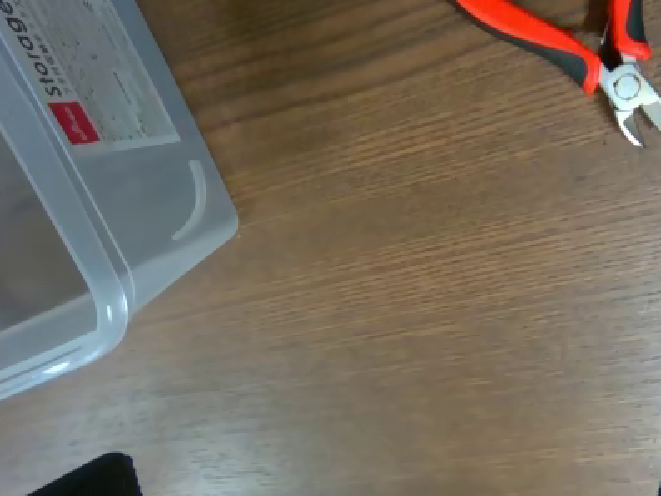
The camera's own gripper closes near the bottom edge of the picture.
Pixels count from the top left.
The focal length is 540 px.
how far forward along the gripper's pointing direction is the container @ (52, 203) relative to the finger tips 2.3 inches
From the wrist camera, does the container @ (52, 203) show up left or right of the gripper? left
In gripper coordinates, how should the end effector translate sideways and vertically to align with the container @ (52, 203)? 3.4 inches left / 1.3 inches up
